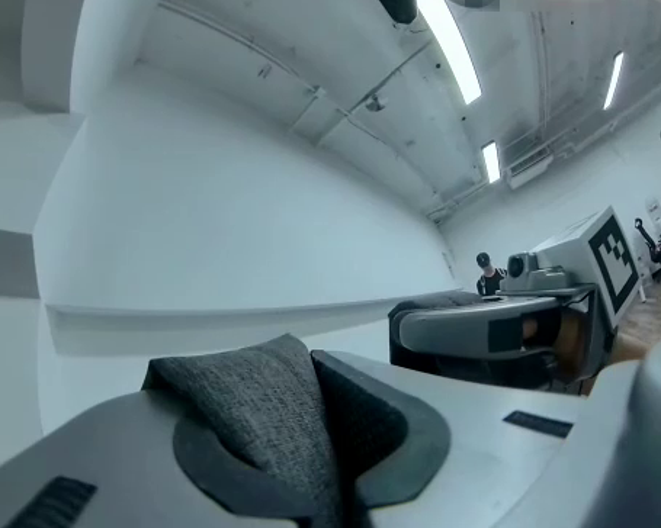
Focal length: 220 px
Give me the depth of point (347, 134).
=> I'd estimate 2.3 m.
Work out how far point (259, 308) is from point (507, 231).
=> Around 5.2 m, point to point.
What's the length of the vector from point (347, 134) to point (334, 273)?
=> 1.8 m
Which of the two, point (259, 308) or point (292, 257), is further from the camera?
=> I'd go with point (292, 257).
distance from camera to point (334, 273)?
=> Approximately 1.5 m.
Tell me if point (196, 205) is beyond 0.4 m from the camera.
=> yes
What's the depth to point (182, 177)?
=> Roughly 0.9 m.
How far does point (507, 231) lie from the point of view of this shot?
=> About 4.1 m from the camera.
